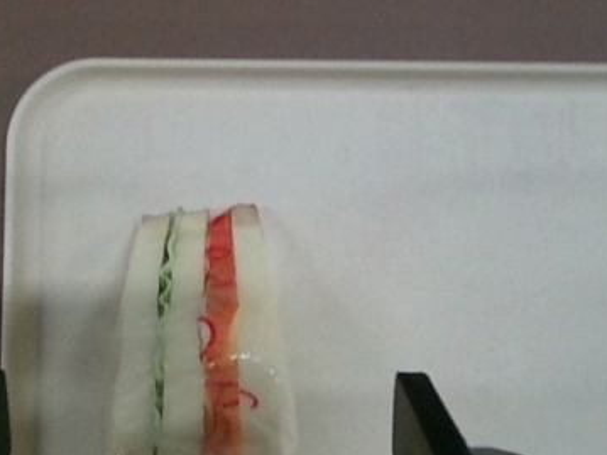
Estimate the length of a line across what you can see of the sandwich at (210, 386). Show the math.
Physical size ≈ 5.5 cm
Edge pixels: (116, 385), (290, 388)
Size in pixels = √((290 − 116)² + (388 − 385)²) = 174 px
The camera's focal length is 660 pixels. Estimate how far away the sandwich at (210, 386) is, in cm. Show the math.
Depth = focal length × physical size / size in pixels = 660 × 5.5 / 174 = 20.9 cm
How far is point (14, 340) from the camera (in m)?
0.252
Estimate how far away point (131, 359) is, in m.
0.211
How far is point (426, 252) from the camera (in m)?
0.267
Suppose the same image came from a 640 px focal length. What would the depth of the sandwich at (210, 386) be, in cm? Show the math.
Depth = focal length × physical size / size in pixels = 640 × 5.5 / 174 = 20.2 cm
